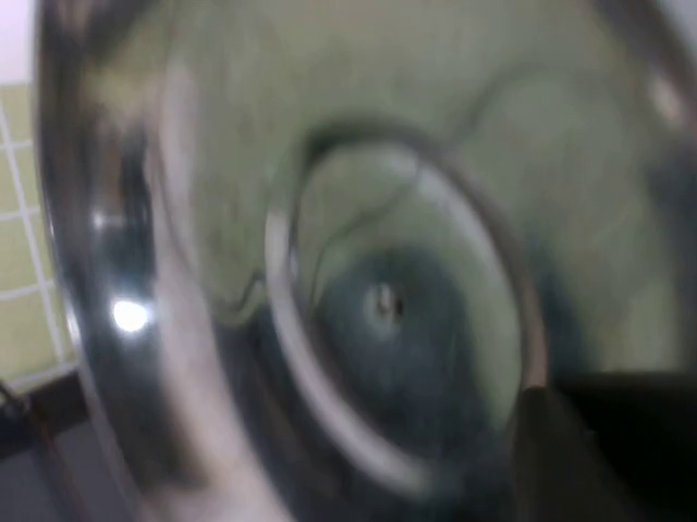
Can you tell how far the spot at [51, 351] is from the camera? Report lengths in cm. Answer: It's about 30.1 cm away.
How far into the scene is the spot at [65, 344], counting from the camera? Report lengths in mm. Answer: Its depth is about 303 mm.
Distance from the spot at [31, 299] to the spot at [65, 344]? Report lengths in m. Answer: 0.031 m or so.
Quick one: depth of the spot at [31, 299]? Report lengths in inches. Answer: Somewhere near 12.4 in.
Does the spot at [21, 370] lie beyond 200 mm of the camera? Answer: Yes
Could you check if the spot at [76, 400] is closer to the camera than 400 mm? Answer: Yes
